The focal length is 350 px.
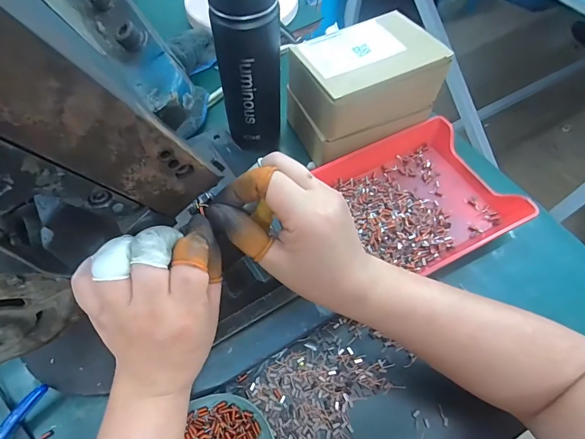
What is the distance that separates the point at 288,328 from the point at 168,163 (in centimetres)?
22.3

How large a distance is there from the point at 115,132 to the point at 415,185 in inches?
15.50

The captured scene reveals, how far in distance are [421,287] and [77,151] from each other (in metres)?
0.240

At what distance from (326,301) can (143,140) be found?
16.1 centimetres

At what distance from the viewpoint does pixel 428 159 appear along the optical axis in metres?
0.492

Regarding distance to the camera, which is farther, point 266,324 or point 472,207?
point 472,207

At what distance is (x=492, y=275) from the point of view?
0.418 meters

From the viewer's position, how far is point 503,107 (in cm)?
178.8

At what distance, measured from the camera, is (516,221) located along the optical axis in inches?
16.97

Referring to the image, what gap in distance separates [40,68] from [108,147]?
0.138ft

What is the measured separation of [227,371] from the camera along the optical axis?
12.85 inches

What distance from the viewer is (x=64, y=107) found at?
13.3cm

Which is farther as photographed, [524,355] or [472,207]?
[472,207]

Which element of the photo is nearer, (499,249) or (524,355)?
(524,355)

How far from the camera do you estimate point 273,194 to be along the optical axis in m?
0.223

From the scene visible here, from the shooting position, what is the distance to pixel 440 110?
3.964 feet

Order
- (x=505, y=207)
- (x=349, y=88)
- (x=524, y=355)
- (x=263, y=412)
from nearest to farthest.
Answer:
(x=524, y=355)
(x=263, y=412)
(x=349, y=88)
(x=505, y=207)

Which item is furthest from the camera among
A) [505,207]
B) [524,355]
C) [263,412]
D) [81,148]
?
[505,207]

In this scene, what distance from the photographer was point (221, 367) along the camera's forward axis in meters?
0.324

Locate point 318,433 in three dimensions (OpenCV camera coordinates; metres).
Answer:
(0.024, 0.201, 0.315)

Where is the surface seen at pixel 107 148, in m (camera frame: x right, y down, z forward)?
(-0.083, -0.031, 0.157)

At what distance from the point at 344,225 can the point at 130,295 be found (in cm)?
14.1

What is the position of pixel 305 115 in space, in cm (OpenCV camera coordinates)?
(1.4, -12.8, 46.4)
